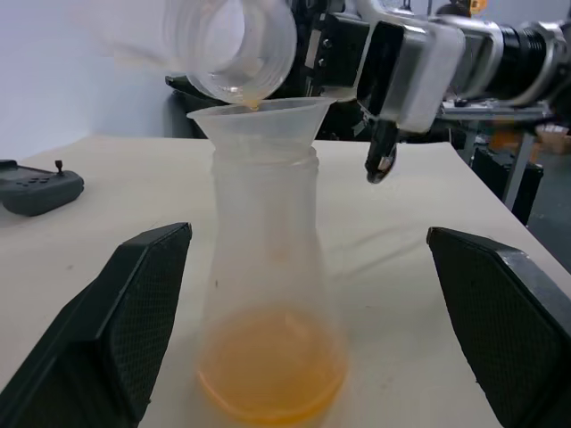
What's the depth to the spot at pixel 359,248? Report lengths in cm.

33.4

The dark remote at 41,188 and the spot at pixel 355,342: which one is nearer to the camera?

spot at pixel 355,342

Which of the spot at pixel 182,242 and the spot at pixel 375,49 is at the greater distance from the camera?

spot at pixel 375,49

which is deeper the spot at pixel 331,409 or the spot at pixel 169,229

spot at pixel 331,409

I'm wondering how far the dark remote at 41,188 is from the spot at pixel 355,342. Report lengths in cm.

43.9

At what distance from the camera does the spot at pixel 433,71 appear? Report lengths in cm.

14.0

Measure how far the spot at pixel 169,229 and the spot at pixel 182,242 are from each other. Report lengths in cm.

0.6

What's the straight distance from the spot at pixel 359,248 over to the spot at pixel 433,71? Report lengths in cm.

21.4

